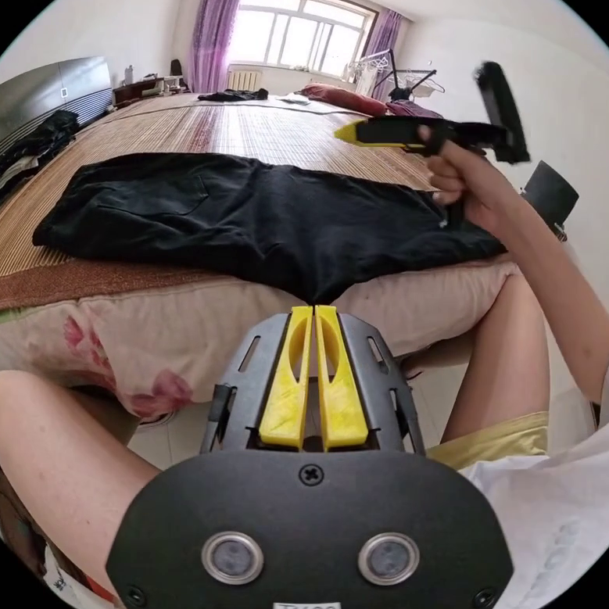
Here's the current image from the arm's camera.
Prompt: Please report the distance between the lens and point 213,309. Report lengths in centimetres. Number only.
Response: 29

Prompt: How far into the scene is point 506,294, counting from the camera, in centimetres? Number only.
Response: 47

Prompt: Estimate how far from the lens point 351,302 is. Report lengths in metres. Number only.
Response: 0.36

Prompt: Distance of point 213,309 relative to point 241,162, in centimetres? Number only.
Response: 39

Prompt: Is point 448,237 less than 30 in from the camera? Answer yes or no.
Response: yes

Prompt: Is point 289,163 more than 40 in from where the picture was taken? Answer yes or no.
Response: no

